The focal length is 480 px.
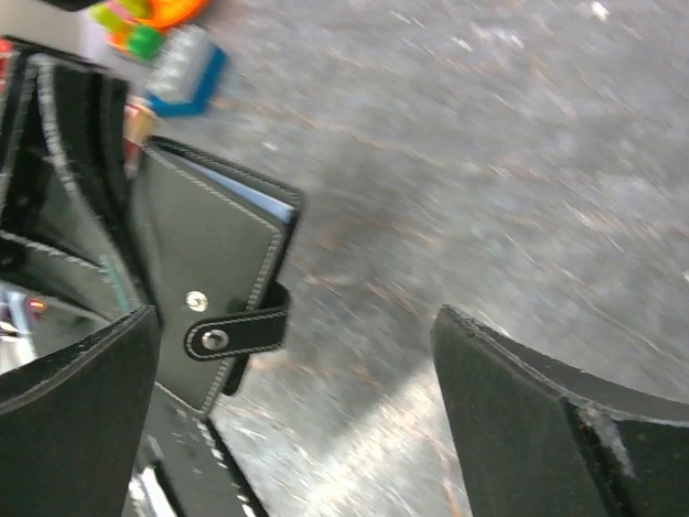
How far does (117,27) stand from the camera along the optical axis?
1.604ft

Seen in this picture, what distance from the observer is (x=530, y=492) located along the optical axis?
0.09 meters

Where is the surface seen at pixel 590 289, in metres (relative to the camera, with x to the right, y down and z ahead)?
(0.111, 0.014, 0.228)

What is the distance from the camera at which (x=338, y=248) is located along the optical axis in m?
0.30

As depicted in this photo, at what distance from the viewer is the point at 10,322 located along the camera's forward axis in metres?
0.45

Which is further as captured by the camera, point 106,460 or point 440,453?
point 440,453

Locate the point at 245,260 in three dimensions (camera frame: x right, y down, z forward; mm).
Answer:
(-39, 1, 182)

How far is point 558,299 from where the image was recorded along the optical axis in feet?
0.76

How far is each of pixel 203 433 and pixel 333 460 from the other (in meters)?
0.10

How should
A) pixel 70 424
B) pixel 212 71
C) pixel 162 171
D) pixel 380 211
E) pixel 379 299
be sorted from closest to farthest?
1. pixel 70 424
2. pixel 162 171
3. pixel 379 299
4. pixel 380 211
5. pixel 212 71

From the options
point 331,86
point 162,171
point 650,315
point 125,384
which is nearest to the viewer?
point 125,384

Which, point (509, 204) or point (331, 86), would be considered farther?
point (331, 86)

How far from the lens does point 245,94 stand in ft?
1.31

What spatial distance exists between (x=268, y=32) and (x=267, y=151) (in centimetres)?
12.9

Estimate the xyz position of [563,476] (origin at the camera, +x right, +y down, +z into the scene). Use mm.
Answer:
(35, 35, 79)

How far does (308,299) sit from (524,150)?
0.15 m

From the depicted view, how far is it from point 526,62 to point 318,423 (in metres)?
0.24

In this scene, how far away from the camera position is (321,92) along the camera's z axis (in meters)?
0.36

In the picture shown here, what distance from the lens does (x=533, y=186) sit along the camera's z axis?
0.26 m

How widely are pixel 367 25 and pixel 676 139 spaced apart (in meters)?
0.22

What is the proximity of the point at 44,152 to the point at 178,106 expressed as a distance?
9.82 inches

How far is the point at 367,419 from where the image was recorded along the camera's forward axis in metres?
0.25
